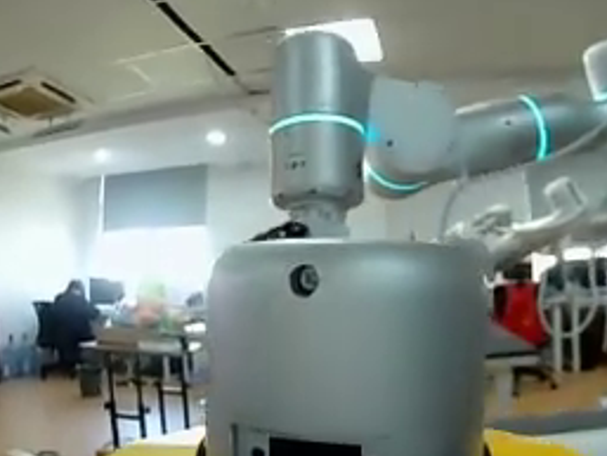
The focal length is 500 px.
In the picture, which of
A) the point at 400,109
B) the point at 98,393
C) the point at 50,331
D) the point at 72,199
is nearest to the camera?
the point at 400,109

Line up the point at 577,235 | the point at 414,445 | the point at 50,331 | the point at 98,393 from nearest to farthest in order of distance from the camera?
1. the point at 414,445
2. the point at 577,235
3. the point at 98,393
4. the point at 50,331

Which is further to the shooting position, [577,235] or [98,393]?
[98,393]

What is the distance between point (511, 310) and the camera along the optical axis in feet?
12.320

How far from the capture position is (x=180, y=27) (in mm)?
2989

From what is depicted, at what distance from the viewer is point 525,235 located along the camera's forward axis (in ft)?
4.883

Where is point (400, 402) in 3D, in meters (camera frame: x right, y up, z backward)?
(0.015, -0.027, -0.074)

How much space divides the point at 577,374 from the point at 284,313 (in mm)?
4674

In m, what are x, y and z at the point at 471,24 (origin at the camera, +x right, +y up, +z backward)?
(1.090, 1.355, -2.992)

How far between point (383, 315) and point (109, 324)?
7.617 feet

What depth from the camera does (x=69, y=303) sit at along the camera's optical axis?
4951 mm

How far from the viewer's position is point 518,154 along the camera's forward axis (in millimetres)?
598

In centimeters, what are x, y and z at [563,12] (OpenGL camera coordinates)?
(165.5, 140.5, -271.0)

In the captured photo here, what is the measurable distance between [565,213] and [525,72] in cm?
275.4

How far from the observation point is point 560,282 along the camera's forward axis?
4462 mm

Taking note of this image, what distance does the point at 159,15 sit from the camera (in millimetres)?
2826

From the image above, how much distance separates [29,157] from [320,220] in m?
5.386

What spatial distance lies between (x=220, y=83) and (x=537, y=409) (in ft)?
11.277

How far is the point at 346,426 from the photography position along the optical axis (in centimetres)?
7.4

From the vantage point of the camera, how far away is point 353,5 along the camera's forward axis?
2.838 metres

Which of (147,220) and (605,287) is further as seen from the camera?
(147,220)

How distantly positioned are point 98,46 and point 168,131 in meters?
1.567

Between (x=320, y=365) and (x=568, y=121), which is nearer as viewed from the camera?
(x=320, y=365)
